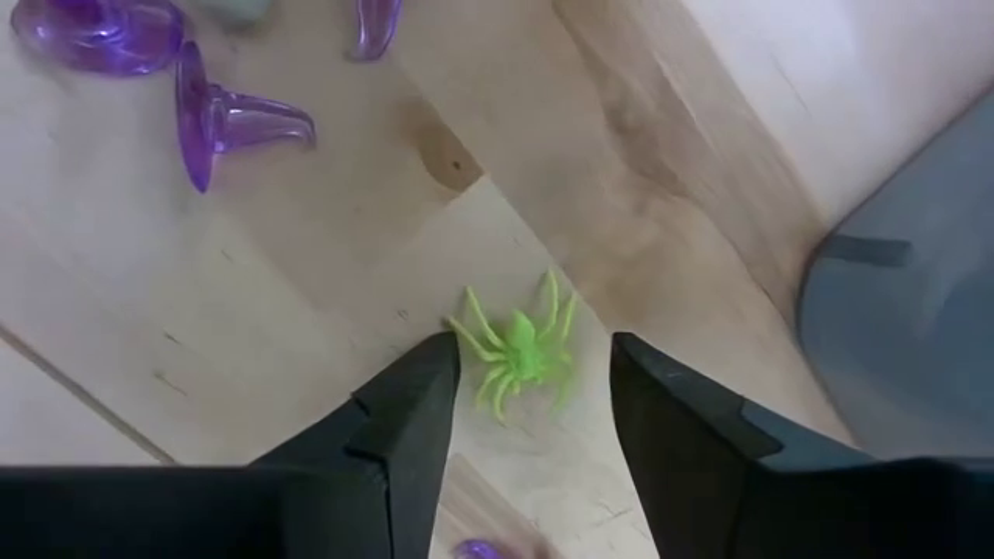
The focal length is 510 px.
Operator: Where does the grey bin at (917, 295) sit, left or right, with respect to the gripper?
a: right
b: left
Robot: a
Operator: How far is the grey bin at (917, 295) displaced vertically from the end effector's aim, in the end effector frame?
Robot: up 0.018 metres
Operator: The grey bin at (917, 295) — depth?
a: 0.098 metres
b: 0.057 metres
Robot: a
